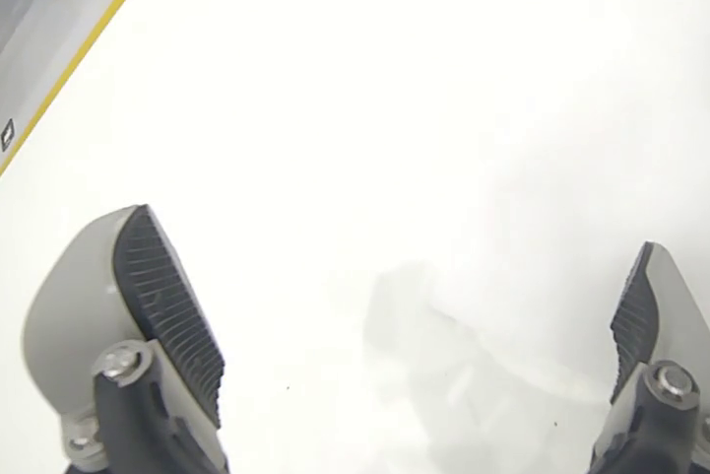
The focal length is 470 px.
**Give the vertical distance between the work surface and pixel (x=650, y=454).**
7.7 cm

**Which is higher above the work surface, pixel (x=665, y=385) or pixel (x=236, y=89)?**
Pixel (x=665, y=385)

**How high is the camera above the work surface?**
16.6 cm

